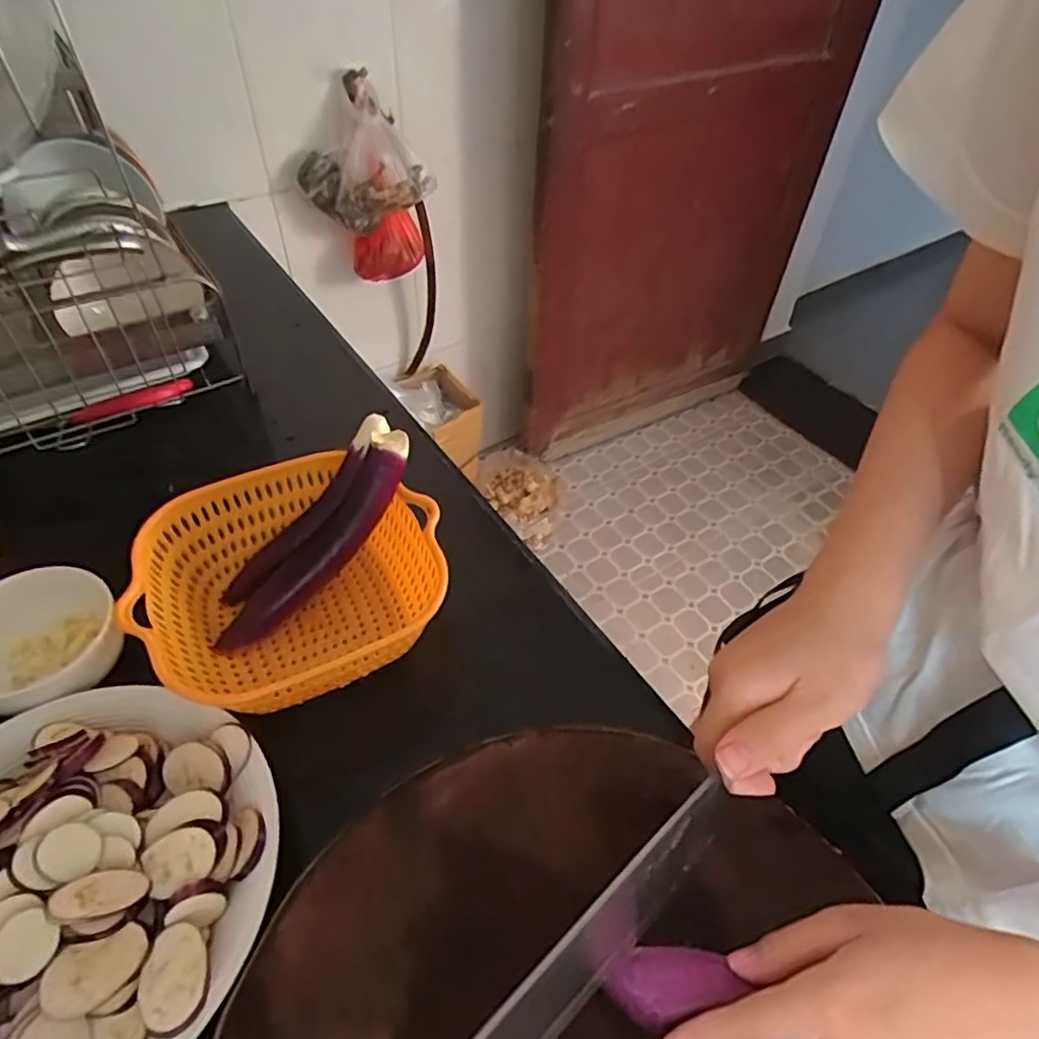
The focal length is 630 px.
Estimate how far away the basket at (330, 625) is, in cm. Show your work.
Edges: (117, 600), (446, 598)
Actual size ~ 24.7 cm
Apparent size = sqrt((446 - 117)**2 + (600 - 598)**2) = 329 px
Depth = focal length * actual size / apparent size = 630 * 24.7 / 329 = 47.3 cm
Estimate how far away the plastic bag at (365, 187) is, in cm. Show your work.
Edges: (350, 68), (386, 281)
Actual size ~ 35.2 cm
Apparent size = sqrt((386 - 350)**2 + (281 - 68)**2) = 216 px
Depth = focal length * actual size / apparent size = 630 * 35.2 / 216 = 102.7 cm
